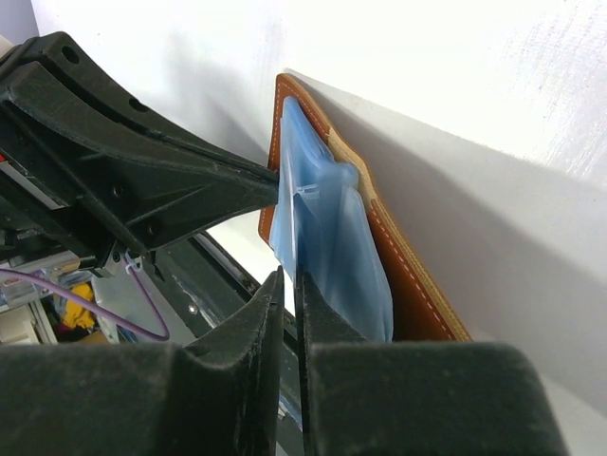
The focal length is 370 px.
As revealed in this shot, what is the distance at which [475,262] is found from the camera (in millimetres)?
138

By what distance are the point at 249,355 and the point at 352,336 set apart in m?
0.024

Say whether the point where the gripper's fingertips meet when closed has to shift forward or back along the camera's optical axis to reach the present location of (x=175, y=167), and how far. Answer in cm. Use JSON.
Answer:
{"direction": "forward", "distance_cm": 2.3}

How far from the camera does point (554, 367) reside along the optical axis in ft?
0.421

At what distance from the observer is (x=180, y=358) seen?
0.040 m

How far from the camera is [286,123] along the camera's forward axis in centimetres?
16.2

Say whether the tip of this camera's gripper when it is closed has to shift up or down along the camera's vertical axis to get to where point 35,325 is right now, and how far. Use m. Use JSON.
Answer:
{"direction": "down", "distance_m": 0.575}

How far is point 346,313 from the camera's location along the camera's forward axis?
0.141 metres

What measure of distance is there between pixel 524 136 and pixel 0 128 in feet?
0.615

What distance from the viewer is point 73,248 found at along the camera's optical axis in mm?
185

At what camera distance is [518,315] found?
0.434 ft

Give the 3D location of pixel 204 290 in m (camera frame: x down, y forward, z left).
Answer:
(0.057, 0.351, 0.096)

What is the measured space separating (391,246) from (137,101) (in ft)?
0.466

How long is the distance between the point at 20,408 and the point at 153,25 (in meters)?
0.293

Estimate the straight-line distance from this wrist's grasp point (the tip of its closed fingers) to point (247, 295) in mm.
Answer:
160

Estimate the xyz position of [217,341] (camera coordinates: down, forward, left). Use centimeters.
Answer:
(2.4, 8.0, 1.9)

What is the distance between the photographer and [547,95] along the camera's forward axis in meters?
0.105

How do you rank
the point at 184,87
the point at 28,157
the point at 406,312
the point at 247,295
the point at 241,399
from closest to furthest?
the point at 241,399 → the point at 406,312 → the point at 28,157 → the point at 184,87 → the point at 247,295

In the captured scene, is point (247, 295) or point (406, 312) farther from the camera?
point (247, 295)

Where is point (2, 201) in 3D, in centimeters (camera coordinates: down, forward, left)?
(-1.3, 16.9, 14.0)

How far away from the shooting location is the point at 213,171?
0.179 m

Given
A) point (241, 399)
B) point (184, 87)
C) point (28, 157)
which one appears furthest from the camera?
point (184, 87)

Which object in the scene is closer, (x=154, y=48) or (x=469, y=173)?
(x=469, y=173)

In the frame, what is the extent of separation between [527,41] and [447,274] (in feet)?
0.275

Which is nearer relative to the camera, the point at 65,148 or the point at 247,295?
the point at 65,148

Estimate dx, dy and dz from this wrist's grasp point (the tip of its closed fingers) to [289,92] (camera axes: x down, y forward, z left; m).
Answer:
(-0.083, 0.024, 0.002)
